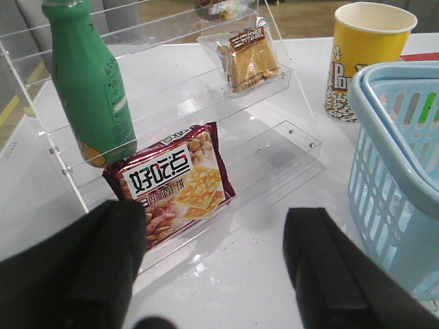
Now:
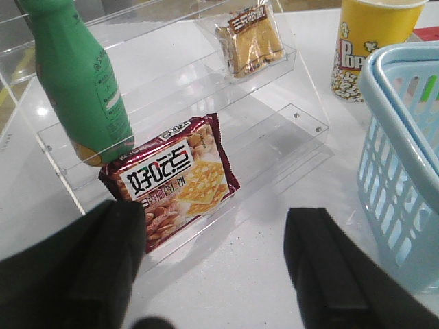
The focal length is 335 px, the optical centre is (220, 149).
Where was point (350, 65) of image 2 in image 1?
[342, 86]
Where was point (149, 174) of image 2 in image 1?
[150, 175]
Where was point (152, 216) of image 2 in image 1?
[151, 217]
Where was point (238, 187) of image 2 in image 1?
[233, 195]
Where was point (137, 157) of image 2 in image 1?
[140, 159]
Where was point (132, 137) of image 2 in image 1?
[135, 141]
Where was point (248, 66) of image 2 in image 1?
[246, 82]
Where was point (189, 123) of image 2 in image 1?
[190, 129]
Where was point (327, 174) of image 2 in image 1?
[319, 186]
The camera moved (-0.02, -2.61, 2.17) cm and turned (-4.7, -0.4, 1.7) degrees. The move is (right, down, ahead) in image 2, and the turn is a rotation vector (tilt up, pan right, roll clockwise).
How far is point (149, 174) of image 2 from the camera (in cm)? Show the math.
Same point in image 1: (150, 175)
Lens distortion: small
Corrected for the turn = (150, 175) rotated by (4.7, 0.4, -1.7) degrees = (153, 149)
Shift in y = 149 - 174 = -25 px
Pixels from centre = 149 - 149 = 0 px
Depth = (focal length * move down - pixels from centre * move ahead) / shift = (335 * (-2.61) - 0 * 2.17) / (-25) = (-874.35 - 0) / (-25) = -874.35 / (-25) = 35.0 cm
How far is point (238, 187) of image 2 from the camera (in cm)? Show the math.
Same point in image 1: (233, 195)
Lens distortion: small
Corrected for the turn = (233, 195) rotated by (4.7, 0.4, -1.7) degrees = (236, 167)
Shift in y = 167 - 187 = -20 px
Pixels from centre = 167 - 149 = 18 px
Depth = (focal length * move down - pixels from centre * move ahead) / shift = (335 * (-2.61) - 18 * 2.17) / (-20) = (-874.35 - 39.06) / (-20) = -913.41 / (-20) = 45.7 cm
